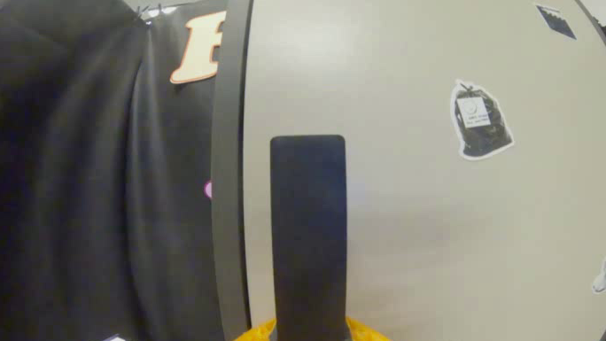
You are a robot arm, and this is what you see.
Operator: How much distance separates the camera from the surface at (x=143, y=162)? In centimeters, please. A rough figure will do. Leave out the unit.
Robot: 70
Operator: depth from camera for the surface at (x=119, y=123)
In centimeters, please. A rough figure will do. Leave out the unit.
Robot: 72
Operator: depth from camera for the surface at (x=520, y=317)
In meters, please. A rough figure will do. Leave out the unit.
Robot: 0.12
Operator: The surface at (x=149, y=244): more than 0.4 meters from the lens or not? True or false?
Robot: True
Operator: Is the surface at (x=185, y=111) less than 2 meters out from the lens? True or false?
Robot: True
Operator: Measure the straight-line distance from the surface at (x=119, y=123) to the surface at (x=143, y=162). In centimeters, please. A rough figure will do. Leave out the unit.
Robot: 17
